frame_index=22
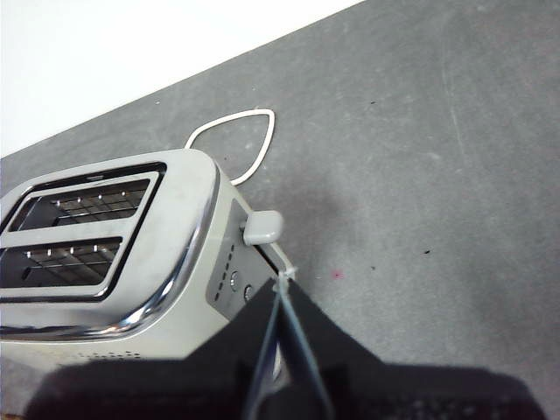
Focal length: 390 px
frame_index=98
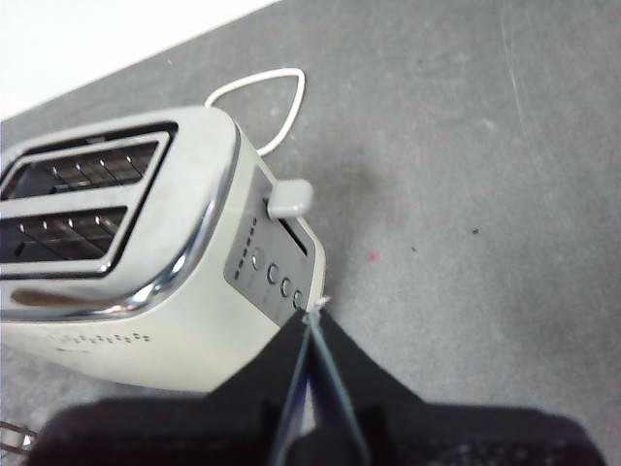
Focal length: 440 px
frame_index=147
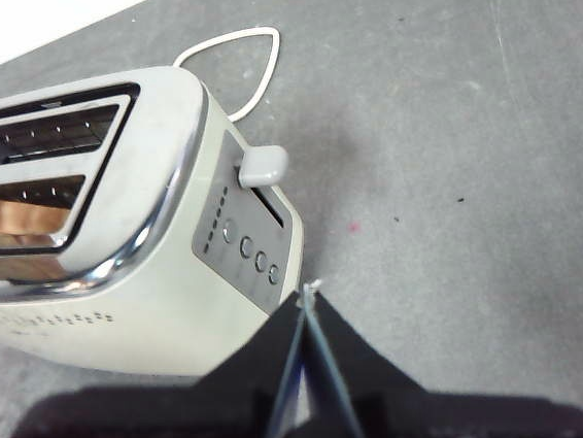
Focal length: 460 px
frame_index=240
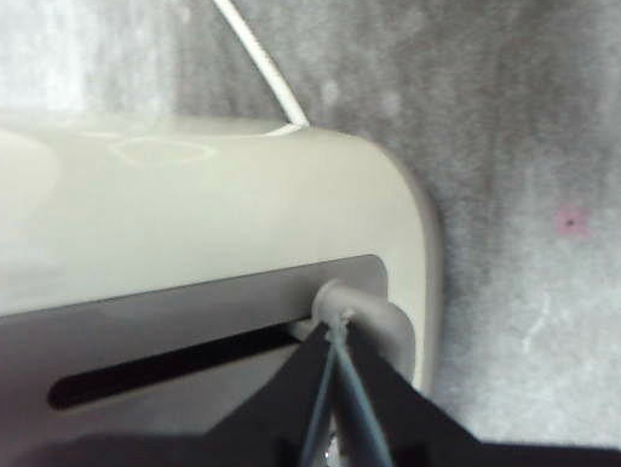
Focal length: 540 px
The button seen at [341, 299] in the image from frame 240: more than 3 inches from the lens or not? yes
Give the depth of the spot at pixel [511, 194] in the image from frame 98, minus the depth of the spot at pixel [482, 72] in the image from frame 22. -4 inches
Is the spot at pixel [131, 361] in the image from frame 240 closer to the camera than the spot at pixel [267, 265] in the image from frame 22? yes
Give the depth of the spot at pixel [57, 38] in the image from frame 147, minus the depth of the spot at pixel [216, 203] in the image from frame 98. 22 inches
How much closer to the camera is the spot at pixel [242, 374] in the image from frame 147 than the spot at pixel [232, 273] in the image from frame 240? 2 inches
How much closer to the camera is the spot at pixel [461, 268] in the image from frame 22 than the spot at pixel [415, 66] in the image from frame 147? 4 inches
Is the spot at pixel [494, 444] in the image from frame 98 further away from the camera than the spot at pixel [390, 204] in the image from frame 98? no
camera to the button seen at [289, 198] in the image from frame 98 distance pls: about 11 inches
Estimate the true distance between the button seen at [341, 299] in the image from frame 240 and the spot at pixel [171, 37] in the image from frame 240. about 11 inches
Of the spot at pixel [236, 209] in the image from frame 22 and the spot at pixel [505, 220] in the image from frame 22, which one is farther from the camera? the spot at pixel [505, 220] in the image from frame 22
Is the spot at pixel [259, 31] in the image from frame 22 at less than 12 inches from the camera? no
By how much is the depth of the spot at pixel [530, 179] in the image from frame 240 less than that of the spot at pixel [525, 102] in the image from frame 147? 8 inches
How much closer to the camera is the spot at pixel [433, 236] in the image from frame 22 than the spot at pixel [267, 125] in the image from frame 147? 4 inches
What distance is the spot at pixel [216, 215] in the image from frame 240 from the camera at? about 5 inches
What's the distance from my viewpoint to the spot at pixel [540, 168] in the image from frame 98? about 15 inches
